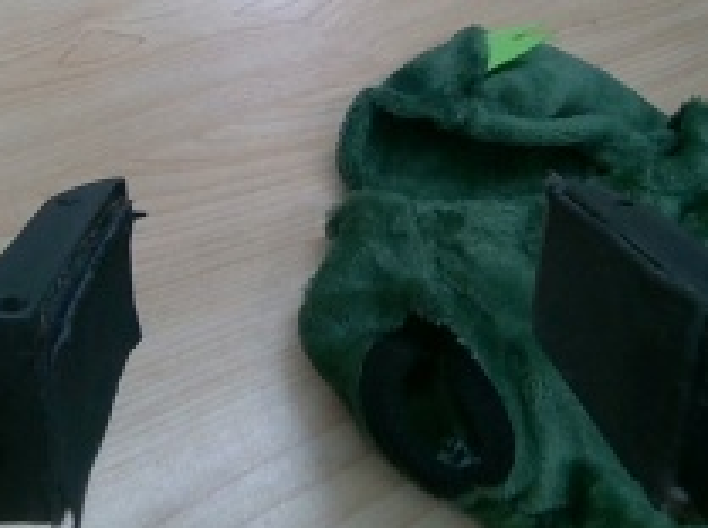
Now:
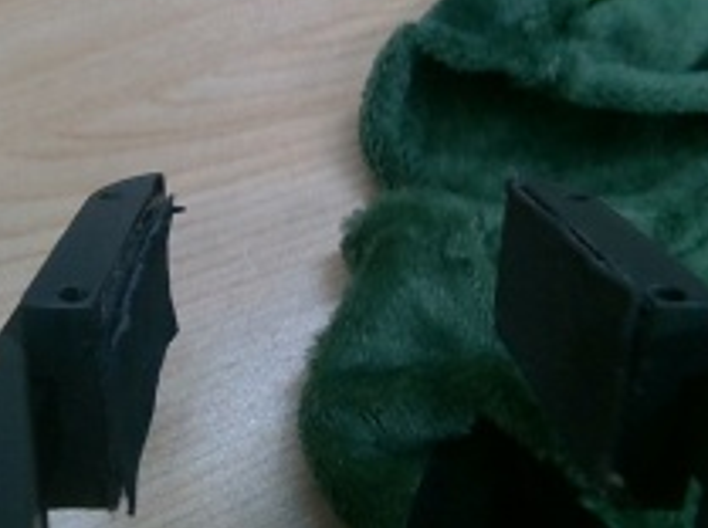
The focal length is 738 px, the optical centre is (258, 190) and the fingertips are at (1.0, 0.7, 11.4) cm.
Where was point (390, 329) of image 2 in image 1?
[356, 272]
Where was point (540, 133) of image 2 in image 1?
[461, 162]
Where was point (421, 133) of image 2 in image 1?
[379, 160]
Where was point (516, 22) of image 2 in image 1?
[439, 87]
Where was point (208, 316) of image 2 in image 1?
[238, 275]
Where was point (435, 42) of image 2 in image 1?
[385, 99]
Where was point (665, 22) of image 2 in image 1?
[534, 87]
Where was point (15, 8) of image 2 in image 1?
[101, 77]
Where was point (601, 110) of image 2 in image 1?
[494, 143]
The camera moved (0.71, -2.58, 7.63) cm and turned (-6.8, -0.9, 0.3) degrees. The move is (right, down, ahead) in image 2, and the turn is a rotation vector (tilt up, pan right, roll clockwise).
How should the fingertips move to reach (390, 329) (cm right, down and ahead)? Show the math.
In image 1: (356, 272)
Lens distortion: small
Corrected for the turn = (356, 272) rotated by (6.8, 0.9, -0.3) degrees = (367, 184)
Shift in y = 184 − 329 = -145 px
Pixels from centre = 184 − 190 = -6 px
Depth = (focal length × move down − pixels from centre × move ahead) / shift = (738 × (-2.58) − (-6) × 7.63) / (-145) = (-1904.04 − (-45.78)) / (-145) = -1858.26 / (-145) = 12.8 cm
Right of the camera = (x − centre x) × depth / focal length = (390 − 258) × 12.8 / 738 = 2.3 cm
Down from the camera = (y − centre y) × depth / focal length = (329 − 190) × 12.8 / 738 = 2.4 cm
From the fingertips = (right, down, depth) − fingertips = (2.3, 2.4, 12.8) − (1.0, 0.7, 11.4) = (1.3, 1.7, 1.4) cm
Between the fingers? no
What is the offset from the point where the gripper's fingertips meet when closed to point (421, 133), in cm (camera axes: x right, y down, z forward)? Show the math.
In image 1: (379, 160)
Lens distortion: small
Corrected for the turn = (379, 160) rotated by (6.8, 0.9, -0.3) degrees = (392, 71)
Shift in y = 71 − 133 = -62 px
Pixels from centre = 71 − 190 = -119 px
Depth = (focal length × move down − pixels from centre × move ahead) / shift = (738 × (-2.58) − (-119) × 7.63) / (-62) = (-1904.04 − (-907.97)) / (-62) = -996.07 / (-62) = 16.1 cm
Right of the camera = (x − centre x) × depth / focal length = (421 − 258) × 16.1 / 738 = 3.6 cm
Down from the camera = (y − centre y) × depth / focal length = (133 − 190) × 16.1 / 738 = -1.2 cm
From the fingertips = (right, down, depth) − fingertips = (3.6, -1.2, 16.1) − (1.0, 0.7, 11.4) = (2.6, -1.9, 4.7) cm
Between the fingers? no
